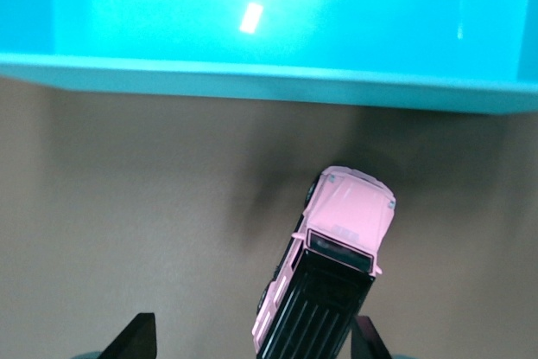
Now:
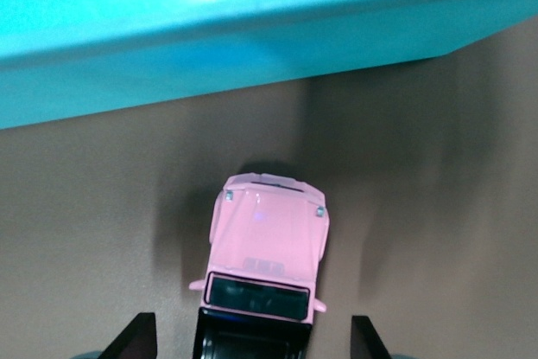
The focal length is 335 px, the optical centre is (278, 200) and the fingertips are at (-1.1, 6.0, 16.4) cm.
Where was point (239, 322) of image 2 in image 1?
[328, 264]
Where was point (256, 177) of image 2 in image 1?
[349, 170]
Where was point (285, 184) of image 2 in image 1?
[369, 180]
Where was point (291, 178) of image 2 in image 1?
[370, 176]
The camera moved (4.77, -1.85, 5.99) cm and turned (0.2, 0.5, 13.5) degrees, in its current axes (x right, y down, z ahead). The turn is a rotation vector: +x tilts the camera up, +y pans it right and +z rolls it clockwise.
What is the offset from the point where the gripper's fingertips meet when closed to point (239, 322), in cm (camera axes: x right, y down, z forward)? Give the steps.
In image 1: (328, 264)
Lens distortion: small
Corrected for the turn = (328, 264) rotated by (-0.2, -0.5, -13.5) degrees = (339, 252)
Parallax in x = 339 − 239 = 100 px
Pixels from centre = 339 − 278 = 61 px
Depth = (focal length × move right − pixels from centre × move ahead) ÷ parallax = (335 × 4.77 − 61 × 5.99) ÷ 100 = (1597.95 − 365.39) ÷ 100 = 1232.56 ÷ 100 = 12.3 cm
Right of the camera = (x − centre x) × depth ÷ focal length = (239 − 278) × 12.3 ÷ 335 = -1.4 cm
Down from the camera = (y − centre y) × depth ÷ focal length = (322 − 200) × 12.3 ÷ 335 = 4.5 cm
From the fingertips = (right, down, depth) − fingertips = (-1.4, 4.5, 12.3) − (-1.1, 6.0, 16.4) = (-0.3, -1.5, -4.1) cm
Would closing now pinch that exact spot? no
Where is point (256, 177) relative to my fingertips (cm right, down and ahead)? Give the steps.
In image 1: (349, 170)
Lens distortion: small
Corrected for the turn = (349, 170) rotated by (-0.2, -0.5, -13.5) degrees = (337, 156)
Parallax in x = 337 − 256 = 81 px
Pixels from centre = 337 − 278 = 59 px
Depth = (focal length × move right − pixels from centre × move ahead) ÷ parallax = (335 × 4.77 − 59 × 5.99) ÷ 81 = (1597.95 − 353.41) ÷ 81 = 1244.54 ÷ 81 = 15.4 cm
Right of the camera = (x − centre x) × depth ÷ focal length = (256 − 278) × 15.4 ÷ 335 = -1.0 cm
Down from the camera = (y − centre y) × depth ÷ focal length = (177 − 200) × 15.4 ÷ 335 = -1.1 cm
From the fingertips = (right, down, depth) − fingertips = (-1.0, -1.1, 15.4) − (-1.1, 6.0, 16.4) = (0.1, -7.1, -1.0) cm
Would closing now pinch that exact spot? no
